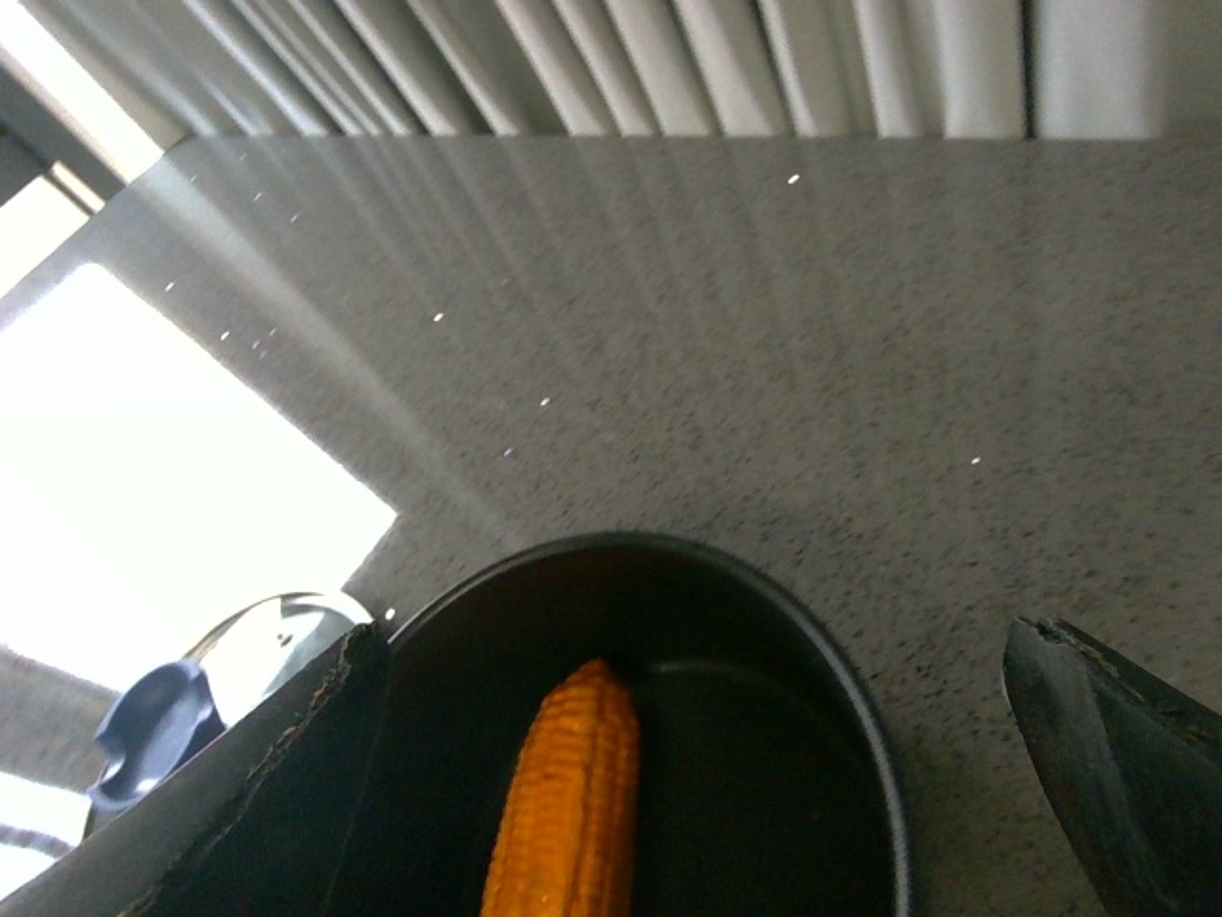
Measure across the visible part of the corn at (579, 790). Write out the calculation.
True size ~ 4.3 cm
Edge pixels: (511, 786), (635, 794)
Size in the image = sqrt((635 - 511)**2 + (794 - 786)**2) = 124 px
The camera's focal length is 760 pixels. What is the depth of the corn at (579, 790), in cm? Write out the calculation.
Depth = focal length * true size / size in the image = 760 * 4.3 / 124 = 26.4 cm
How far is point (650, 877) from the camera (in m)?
0.258
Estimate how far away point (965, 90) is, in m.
0.387
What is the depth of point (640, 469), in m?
0.377
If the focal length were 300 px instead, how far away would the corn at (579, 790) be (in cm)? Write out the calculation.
Depth = focal length * true size / size in the image = 300 * 4.3 / 124 = 10.4 cm
